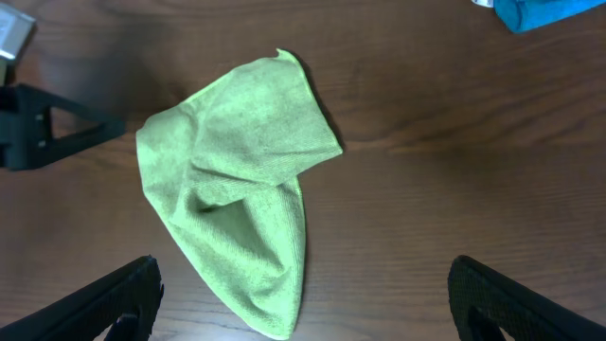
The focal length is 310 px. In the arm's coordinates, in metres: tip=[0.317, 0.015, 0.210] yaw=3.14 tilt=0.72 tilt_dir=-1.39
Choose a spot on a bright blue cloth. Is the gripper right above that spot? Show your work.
Bright blue cloth: at (525, 14)
Where the gripper would land: (335, 265)
Gap right in the image ~ 0.207 m
Gap up in the image ~ 0.253 m
Image right, in the arm's axes = (cos(yaw), sin(yaw)) = (cos(3.14), sin(3.14)) = (-1.000, 0.002)
Image up, in the arm's axes = (-sin(yaw), cos(yaw)) = (-0.002, -1.000)
Move = gap right * image right + gap up * image up = 0.207 * (-1.000, 0.002) + 0.253 * (-0.002, -1.000) = (-0.208, -0.253) m
Goal = tip + move = (0.317, 0.015) + (-0.208, -0.253) = (0.109, -0.238) m
Length of the move = sqrt((-0.208)**2 + (-0.253)**2) = 0.328 m
Lined up (within 0.02 m)? 0.328 >= 0.02, so no
